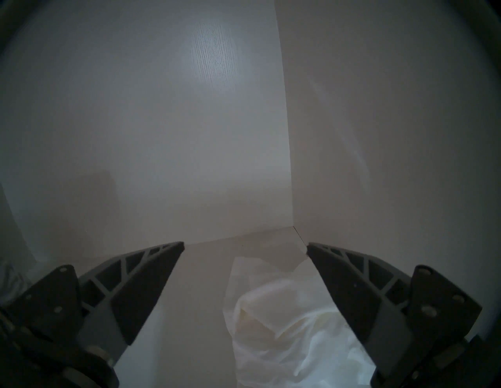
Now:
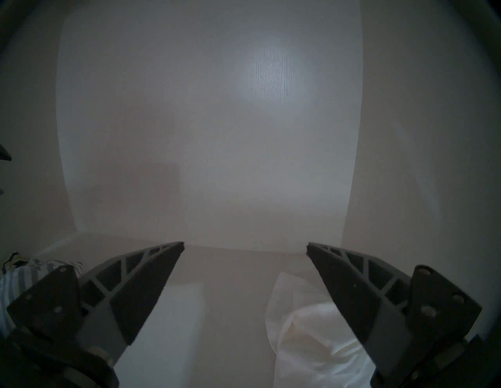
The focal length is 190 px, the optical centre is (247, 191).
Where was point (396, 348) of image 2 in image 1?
on the gripper
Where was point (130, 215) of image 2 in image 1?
[78, 234]
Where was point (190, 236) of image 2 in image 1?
[144, 241]
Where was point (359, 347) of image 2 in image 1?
[301, 329]
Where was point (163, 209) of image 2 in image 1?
[107, 221]
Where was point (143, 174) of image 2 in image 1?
[77, 189]
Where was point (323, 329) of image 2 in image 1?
[268, 312]
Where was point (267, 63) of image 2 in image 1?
[176, 45]
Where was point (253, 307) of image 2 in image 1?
[212, 300]
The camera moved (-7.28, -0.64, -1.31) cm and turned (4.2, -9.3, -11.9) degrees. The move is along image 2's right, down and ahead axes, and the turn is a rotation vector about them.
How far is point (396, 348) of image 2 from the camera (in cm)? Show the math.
Match in image 1: it moves with the camera, so can't triangulate
Depth by eye ≈ 4.5 cm
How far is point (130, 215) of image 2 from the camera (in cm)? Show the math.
Match in image 1: (78, 234)
Lens distortion: too large to triangulate
Depth by eye ≈ 59.5 cm
